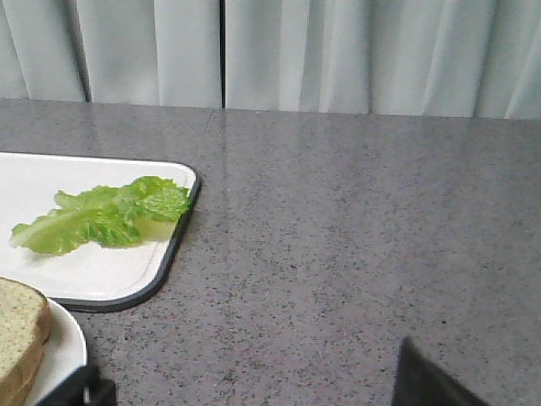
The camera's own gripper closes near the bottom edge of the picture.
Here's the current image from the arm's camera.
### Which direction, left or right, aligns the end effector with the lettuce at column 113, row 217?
left

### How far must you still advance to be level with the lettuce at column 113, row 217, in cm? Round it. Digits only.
36

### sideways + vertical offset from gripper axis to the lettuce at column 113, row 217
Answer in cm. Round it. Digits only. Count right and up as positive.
-12, -7

